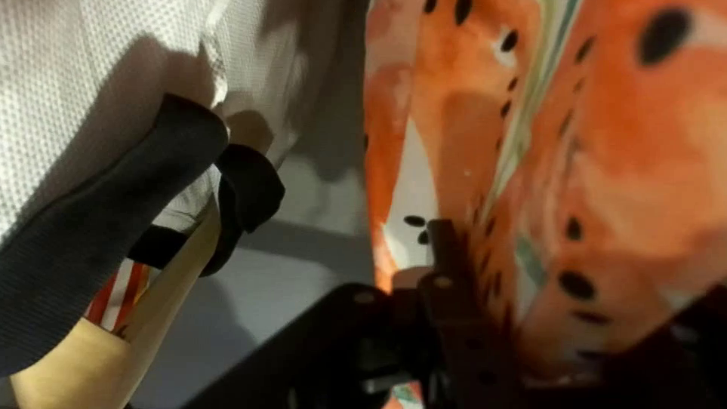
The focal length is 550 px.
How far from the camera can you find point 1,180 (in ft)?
0.48

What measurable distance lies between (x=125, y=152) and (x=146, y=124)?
0.64 inches

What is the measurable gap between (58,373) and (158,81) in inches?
4.51

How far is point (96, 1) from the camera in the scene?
17.9 centimetres

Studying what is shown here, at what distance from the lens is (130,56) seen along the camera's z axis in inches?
7.81

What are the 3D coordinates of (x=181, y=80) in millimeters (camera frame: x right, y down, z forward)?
(-74, -51, 227)

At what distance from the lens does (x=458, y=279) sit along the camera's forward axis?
0.13m

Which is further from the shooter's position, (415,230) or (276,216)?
(276,216)

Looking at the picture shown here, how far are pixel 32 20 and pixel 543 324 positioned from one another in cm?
14.0

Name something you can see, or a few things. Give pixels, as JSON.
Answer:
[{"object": "orange shirt", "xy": [651, 164]}, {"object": "wooden hanger", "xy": [86, 391]}]

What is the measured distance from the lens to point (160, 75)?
215mm

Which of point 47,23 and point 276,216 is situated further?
point 276,216

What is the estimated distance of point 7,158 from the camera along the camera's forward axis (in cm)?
14.7

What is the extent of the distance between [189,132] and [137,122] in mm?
18

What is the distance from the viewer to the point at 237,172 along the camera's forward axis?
0.28 m

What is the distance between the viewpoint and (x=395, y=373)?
0.406 ft

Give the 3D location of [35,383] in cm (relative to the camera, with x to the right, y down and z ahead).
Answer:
(-11.7, 6.4, 20.5)

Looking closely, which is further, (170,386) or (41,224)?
(170,386)
